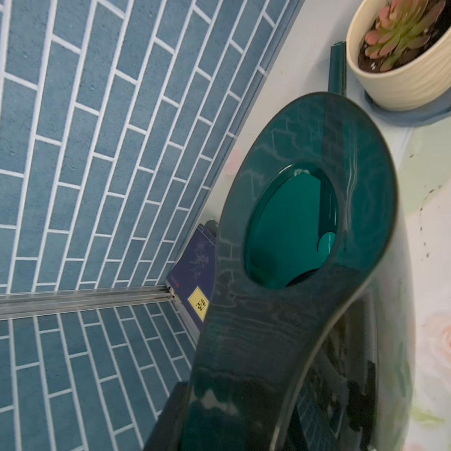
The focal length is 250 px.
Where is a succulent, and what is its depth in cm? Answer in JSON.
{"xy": [404, 21], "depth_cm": 25.7}
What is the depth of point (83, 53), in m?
0.340
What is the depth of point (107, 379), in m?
0.481
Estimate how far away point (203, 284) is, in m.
0.469
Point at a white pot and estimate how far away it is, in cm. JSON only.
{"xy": [404, 88], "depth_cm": 27.7}
